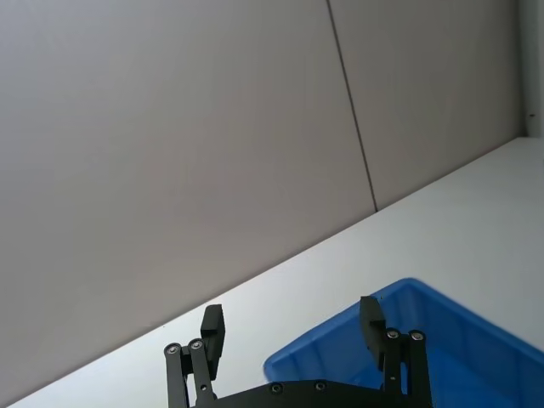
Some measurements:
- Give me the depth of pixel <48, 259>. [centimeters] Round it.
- 43 cm
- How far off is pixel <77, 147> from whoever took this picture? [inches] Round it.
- 17 in
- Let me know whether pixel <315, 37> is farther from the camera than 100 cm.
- no
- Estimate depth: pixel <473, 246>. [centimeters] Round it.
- 46 cm
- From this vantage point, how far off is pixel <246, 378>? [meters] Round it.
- 0.37 m
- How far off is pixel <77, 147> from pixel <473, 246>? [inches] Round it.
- 22 in
